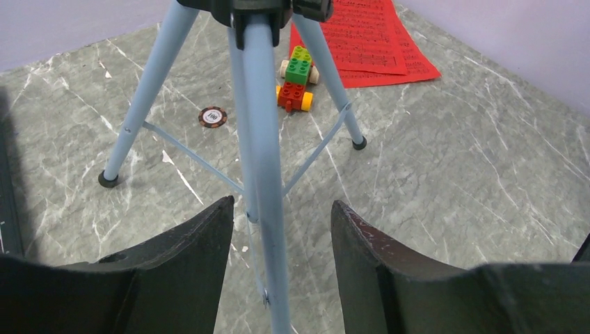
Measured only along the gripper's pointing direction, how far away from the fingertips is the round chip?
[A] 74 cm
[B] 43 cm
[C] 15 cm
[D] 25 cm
D

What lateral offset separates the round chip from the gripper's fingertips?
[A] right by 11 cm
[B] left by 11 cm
B

